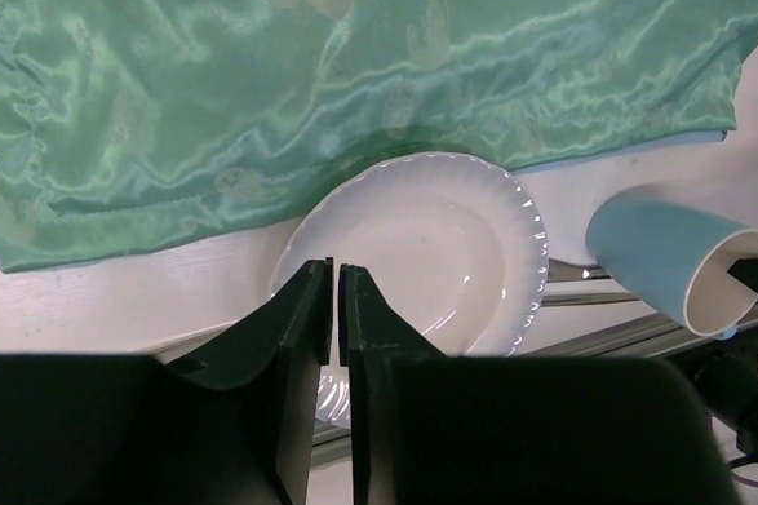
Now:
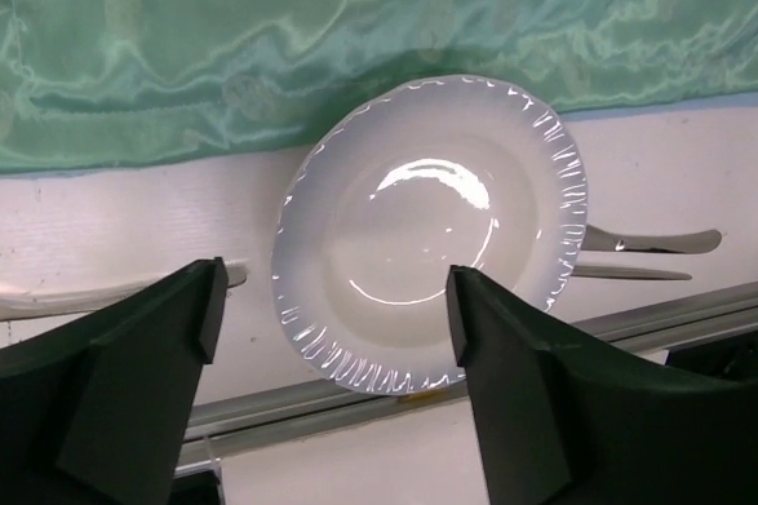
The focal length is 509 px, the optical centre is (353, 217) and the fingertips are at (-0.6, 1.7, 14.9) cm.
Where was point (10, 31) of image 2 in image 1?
[31, 151]
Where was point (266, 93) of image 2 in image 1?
[254, 181]
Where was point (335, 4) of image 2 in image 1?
[308, 100]
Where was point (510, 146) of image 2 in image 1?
[474, 204]
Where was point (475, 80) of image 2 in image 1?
[437, 154]
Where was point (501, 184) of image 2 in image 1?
[470, 235]
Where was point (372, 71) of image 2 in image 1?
[346, 152]
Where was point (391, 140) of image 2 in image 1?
[369, 209]
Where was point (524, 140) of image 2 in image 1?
[486, 198]
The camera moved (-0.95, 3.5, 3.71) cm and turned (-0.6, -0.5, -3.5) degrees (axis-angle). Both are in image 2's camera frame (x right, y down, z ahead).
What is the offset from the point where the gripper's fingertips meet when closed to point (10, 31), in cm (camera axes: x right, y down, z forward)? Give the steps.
Match in image 1: (31, 151)
Lens distortion: small
With the camera's turn undone = (31, 151) rotated by (0.6, 0.5, 3.5) degrees = (41, 127)
Shift in y = 127 - 31 = 96 px
Pixels from centre = 127 - 217 = -90 px
Depth = (focal length * move down - pixels from centre * move ahead) / shift = (509 * 3.5 - (-90) * 3.71) / 96 = (1781.5 - (-333.9)) / 96 = 2115.4 / 96 = 22.0 cm
Right of the camera: about -15.0 cm
Down from the camera: about -8.2 cm
From the fingertips = (right, down, depth) - fingertips = (-15.0, -8.2, 22.0) - (-0.6, 1.7, 14.9) = (-14.4, -9.9, 7.1) cm
Between the fingers? no
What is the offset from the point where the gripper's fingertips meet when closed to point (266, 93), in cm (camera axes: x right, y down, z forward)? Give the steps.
Match in image 1: (254, 181)
Lens distortion: small
With the camera's turn undone = (254, 181) rotated by (0.6, 0.5, 3.5) degrees = (261, 170)
Shift in y = 170 - 93 = 77 px
Pixels from centre = 170 - 217 = -47 px
Depth = (focal length * move down - pixels from centre * move ahead) / shift = (509 * 3.5 - (-47) * 3.71) / 77 = (1781.5 - (-174.37)) / 77 = 1955.87 / 77 = 25.4 cm
Right of the camera = (x - centre x) * depth / focal length = (266 - 353) * 25.4 / 509 = -4.3 cm
Down from the camera = (y - centre y) * depth / focal length = (93 - 217) * 25.4 / 509 = -6.2 cm
From the fingertips = (right, down, depth) - fingertips = (-4.3, -6.2, 25.4) - (-0.6, 1.7, 14.9) = (-3.7, -7.9, 10.5) cm
Between the fingers? no
